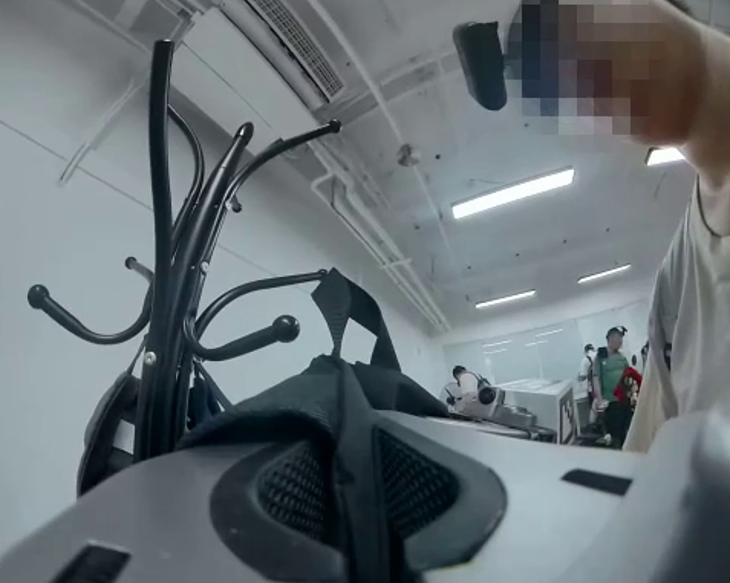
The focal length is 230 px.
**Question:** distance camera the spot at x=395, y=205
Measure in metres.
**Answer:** Around 3.010 metres.

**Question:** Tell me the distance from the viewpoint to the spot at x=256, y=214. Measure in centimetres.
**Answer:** 153.4 centimetres.

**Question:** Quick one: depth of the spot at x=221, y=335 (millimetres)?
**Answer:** It's about 1121 millimetres away.

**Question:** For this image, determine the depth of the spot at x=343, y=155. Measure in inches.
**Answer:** The camera is 67.9 inches from the spot at x=343, y=155.

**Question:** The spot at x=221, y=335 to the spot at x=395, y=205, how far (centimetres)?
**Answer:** That's roughly 264.8 centimetres.

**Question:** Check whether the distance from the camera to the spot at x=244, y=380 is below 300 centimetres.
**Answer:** yes

